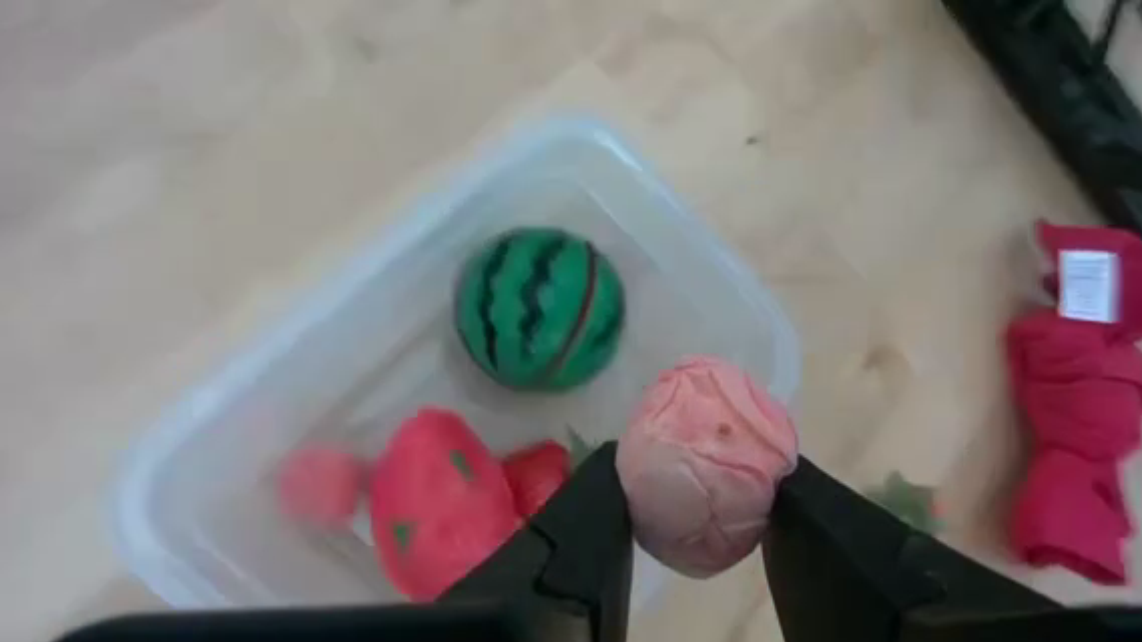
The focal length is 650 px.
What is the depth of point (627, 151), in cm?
20.8
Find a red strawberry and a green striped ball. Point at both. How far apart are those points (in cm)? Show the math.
Red strawberry: pixel (436, 500), depth ≈ 20.2 cm
Green striped ball: pixel (536, 303), depth ≈ 21.2 cm
Gap across the image ≈ 6.9 cm
Depth gap = 21.2 − 20.2 = 1.0 cm
Straight-line distance = √(gap across the image² + depth gap²) = √(6.9² + 1.0²) = 7.0 cm
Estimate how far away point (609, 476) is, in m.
0.092
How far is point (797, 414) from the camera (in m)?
0.315
